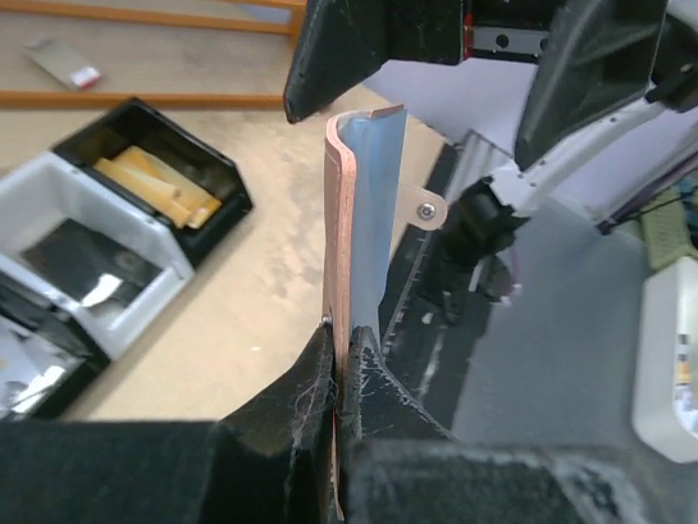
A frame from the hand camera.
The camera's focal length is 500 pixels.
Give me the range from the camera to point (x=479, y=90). approx. 85.3 centimeters
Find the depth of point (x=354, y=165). approx. 10.4 centimeters
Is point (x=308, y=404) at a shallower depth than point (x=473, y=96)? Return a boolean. true
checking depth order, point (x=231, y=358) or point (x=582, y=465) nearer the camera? point (x=582, y=465)
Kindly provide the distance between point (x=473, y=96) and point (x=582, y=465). approx. 91.4 centimeters
